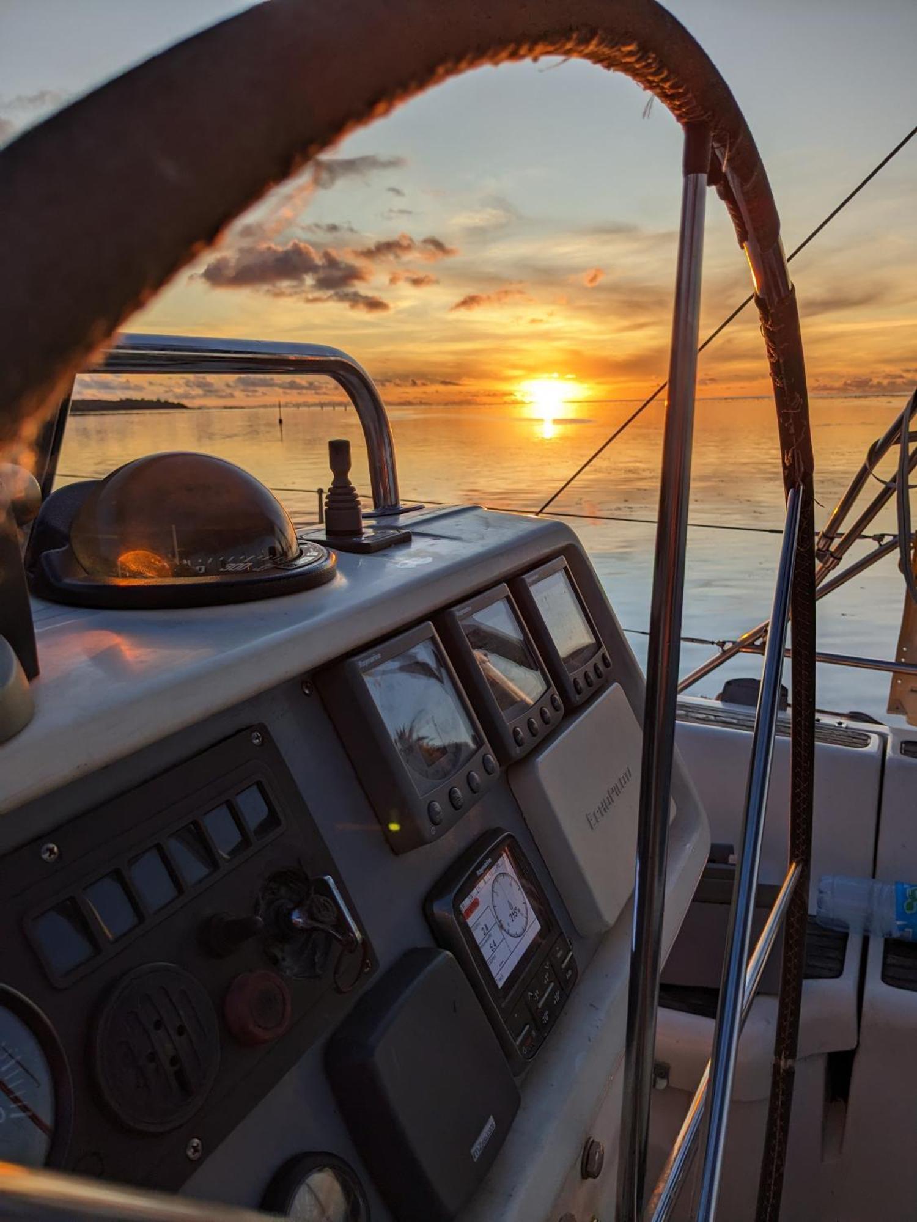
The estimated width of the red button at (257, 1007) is 3.8 centimetres.
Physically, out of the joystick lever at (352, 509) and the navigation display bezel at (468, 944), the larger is the navigation display bezel.
